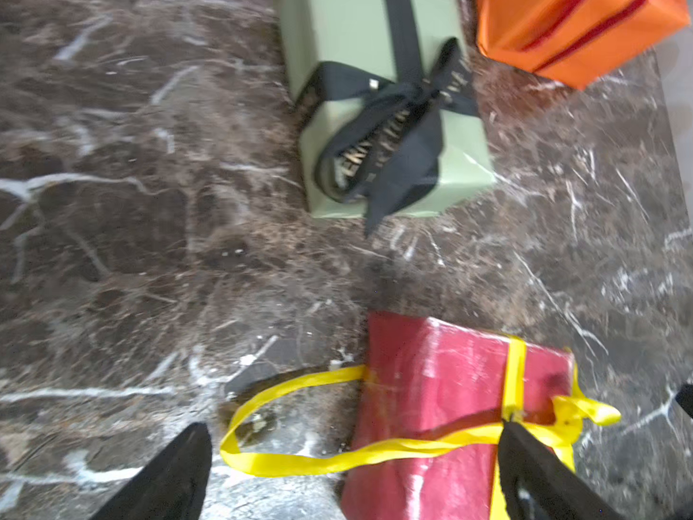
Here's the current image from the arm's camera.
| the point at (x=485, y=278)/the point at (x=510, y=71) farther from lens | point at (x=510, y=71) |
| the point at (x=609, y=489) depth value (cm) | 34 |
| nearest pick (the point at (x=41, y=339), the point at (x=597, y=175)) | point at (x=41, y=339) |
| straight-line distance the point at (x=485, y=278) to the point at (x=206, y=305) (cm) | 25 |
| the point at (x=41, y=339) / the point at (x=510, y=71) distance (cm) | 48 |
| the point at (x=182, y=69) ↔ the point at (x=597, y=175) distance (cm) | 48 |
